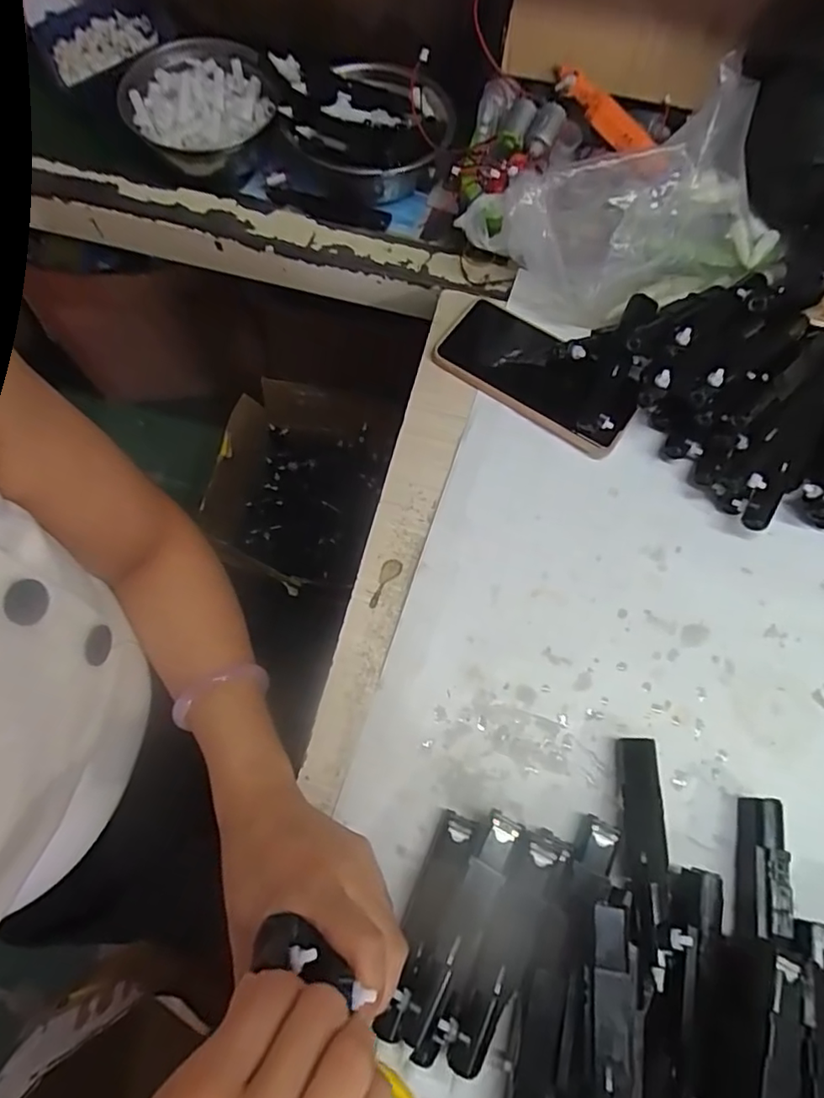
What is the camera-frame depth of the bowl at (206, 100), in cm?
53.4
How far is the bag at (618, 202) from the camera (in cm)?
44.9
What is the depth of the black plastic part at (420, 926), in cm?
32.1
